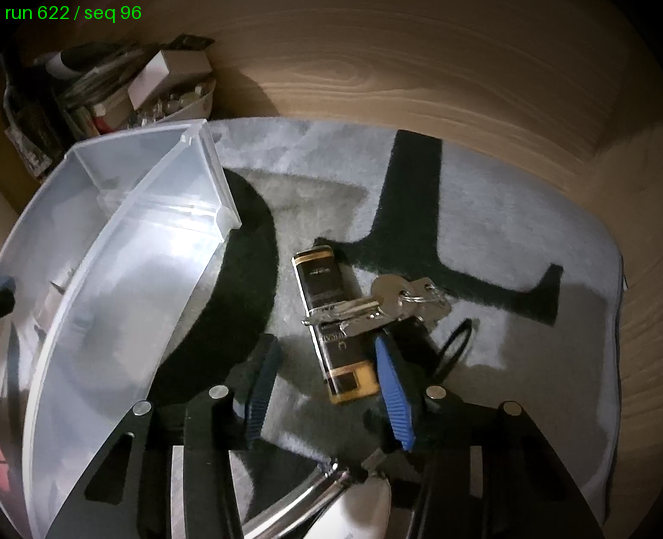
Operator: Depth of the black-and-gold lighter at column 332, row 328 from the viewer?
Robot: 4.6 inches
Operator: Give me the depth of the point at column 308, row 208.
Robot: 6.6 inches
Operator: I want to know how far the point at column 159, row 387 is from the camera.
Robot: 4.3 inches
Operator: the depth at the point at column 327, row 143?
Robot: 7.9 inches
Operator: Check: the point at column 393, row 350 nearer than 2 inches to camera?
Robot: no
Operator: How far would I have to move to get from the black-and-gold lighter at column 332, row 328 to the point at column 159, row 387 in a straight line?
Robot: 3.9 inches
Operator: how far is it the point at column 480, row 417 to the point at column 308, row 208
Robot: 5.9 inches
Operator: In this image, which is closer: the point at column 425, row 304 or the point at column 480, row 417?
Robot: the point at column 480, row 417
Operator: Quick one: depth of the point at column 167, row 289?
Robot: 5.4 inches
